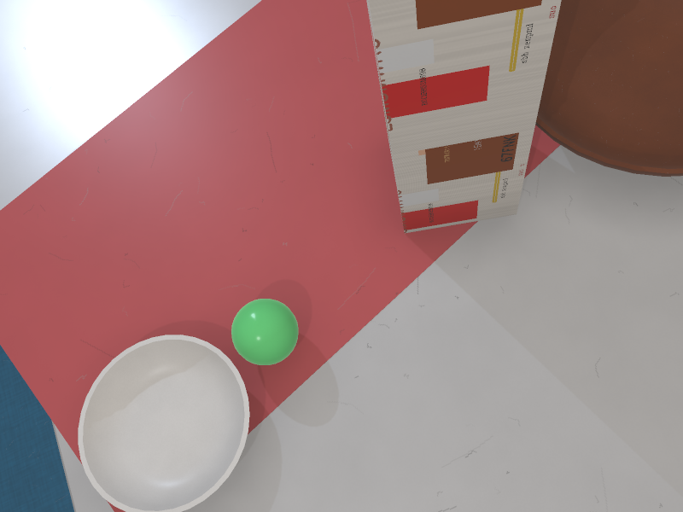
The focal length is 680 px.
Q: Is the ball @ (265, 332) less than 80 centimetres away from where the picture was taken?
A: Yes.
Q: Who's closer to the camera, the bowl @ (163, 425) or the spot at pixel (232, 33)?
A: bowl @ (163, 425)
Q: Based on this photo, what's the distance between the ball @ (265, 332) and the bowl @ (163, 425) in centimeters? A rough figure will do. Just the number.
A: 9
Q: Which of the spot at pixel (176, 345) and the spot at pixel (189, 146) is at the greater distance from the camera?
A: spot at pixel (189, 146)
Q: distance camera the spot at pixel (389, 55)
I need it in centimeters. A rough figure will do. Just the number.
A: 28
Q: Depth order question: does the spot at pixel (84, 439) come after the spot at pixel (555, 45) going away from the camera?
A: No.
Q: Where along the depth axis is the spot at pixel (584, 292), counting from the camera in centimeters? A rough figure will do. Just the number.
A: 41
